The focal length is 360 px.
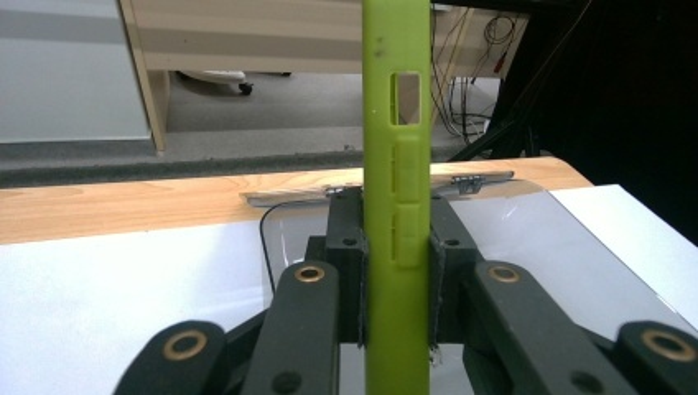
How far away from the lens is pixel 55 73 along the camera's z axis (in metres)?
1.098

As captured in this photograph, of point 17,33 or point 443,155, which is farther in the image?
point 443,155

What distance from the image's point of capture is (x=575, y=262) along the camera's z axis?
0.269 meters

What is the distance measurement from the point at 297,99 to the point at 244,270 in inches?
66.80

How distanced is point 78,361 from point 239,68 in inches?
47.95

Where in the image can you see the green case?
(397, 165)

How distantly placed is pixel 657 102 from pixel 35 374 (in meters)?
1.530

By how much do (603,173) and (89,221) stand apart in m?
1.538

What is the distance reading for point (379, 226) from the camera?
83 mm

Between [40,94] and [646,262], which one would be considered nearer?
[646,262]

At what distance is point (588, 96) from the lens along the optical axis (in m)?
1.315

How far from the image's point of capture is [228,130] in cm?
157.8

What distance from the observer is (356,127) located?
1.755 meters

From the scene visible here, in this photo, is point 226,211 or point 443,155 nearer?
point 226,211

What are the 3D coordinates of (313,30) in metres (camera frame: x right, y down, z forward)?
(-0.128, -0.588, 1.252)

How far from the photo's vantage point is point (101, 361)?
0.234 meters

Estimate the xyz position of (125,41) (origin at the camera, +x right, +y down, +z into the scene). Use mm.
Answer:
(-691, -480, 1093)

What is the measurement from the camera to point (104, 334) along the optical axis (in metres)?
0.247
